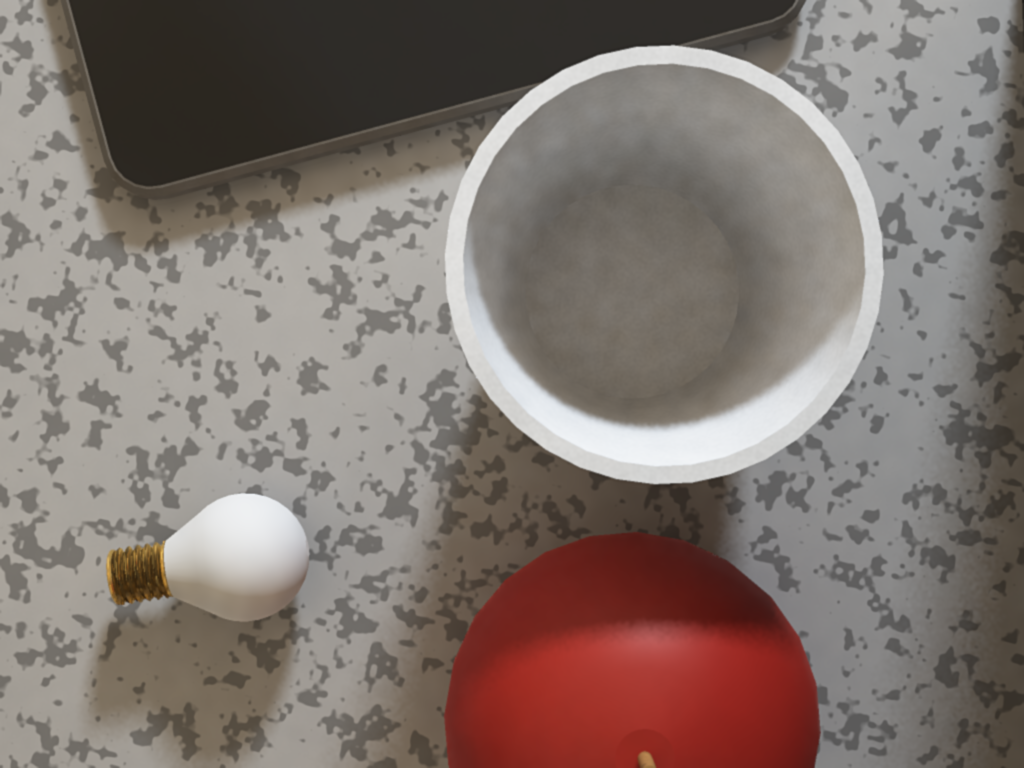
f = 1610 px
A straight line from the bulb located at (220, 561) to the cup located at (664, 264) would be 11.0cm long.
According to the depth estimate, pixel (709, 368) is 33.7cm from the camera.
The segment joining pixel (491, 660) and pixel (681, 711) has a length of 3.6cm.
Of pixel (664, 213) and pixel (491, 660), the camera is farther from pixel (664, 213).
